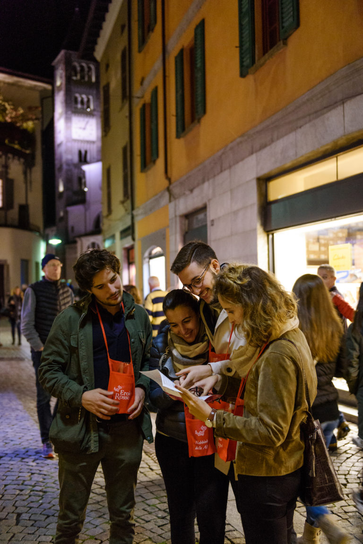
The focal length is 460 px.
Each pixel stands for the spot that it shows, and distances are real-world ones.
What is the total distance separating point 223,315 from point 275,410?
0.63 m

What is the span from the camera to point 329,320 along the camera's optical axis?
11.3ft

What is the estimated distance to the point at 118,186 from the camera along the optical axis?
1695 cm

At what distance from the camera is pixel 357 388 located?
12.1 ft

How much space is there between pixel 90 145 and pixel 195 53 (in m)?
27.7

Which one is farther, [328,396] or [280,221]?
[280,221]

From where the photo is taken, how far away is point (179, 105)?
1071cm

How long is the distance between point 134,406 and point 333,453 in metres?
3.09

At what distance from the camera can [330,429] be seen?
11.6 feet

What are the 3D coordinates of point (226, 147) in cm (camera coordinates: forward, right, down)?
(838, 82, -225)

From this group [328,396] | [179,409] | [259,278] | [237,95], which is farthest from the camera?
[237,95]

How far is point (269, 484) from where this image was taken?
1.80 metres

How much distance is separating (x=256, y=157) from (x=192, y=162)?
3.09 meters

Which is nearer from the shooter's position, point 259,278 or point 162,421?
point 259,278

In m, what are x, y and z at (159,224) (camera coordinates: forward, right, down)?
(12.64, -0.59, -1.30)

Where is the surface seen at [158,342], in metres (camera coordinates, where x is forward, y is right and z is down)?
(2.42, -0.12, 0.37)

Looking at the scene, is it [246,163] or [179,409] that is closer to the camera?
[179,409]

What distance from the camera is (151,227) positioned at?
13.3m

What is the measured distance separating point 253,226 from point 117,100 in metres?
11.2

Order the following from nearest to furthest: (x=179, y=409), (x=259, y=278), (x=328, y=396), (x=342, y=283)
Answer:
(x=259, y=278), (x=179, y=409), (x=328, y=396), (x=342, y=283)

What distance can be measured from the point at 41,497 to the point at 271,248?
4972 millimetres

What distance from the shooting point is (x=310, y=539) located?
2.90 meters

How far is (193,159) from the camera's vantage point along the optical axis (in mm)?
10219
